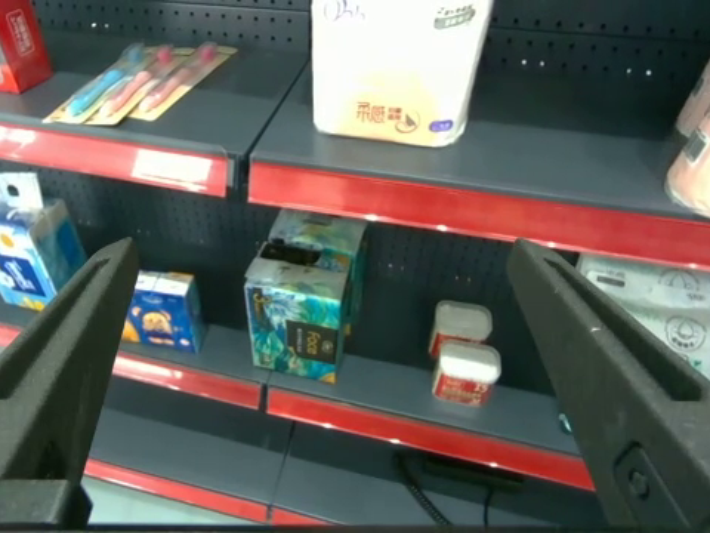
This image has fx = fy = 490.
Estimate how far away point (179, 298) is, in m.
0.691
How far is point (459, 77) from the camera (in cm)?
44.7
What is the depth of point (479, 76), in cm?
62.0
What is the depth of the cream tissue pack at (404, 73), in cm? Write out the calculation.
Physical size ~ 15.2 cm
Endpoints: (314, 73), (475, 73)
Size in pixels = 475 - 314 = 161 px
Distance = focal length * physical size / size in pixels = 490 * 15.2 / 161 = 46.3 cm
